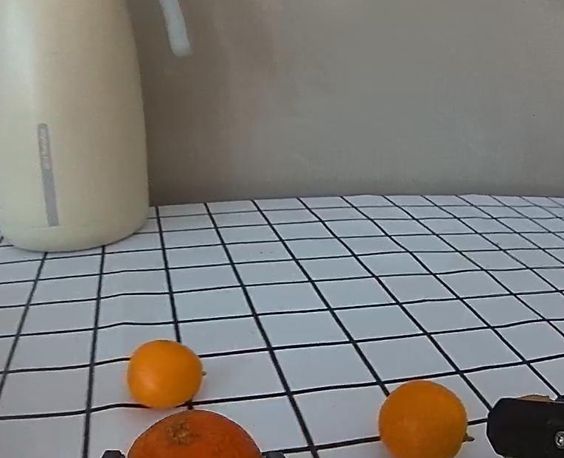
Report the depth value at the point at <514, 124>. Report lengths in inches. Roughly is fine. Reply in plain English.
Somewhere near 25 inches.
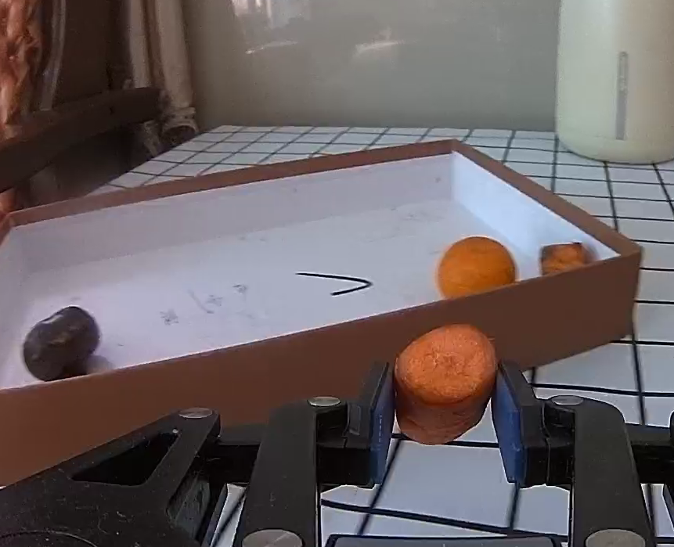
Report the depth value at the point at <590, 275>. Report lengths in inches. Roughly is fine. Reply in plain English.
Somewhere near 9 inches.
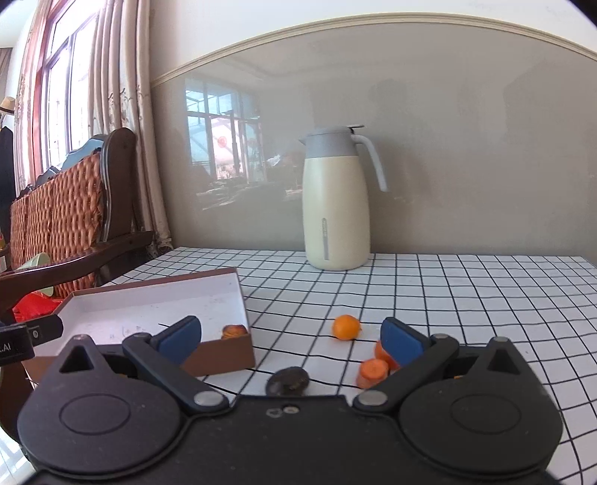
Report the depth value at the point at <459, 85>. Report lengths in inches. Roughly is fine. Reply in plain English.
Somewhere near 17 inches.
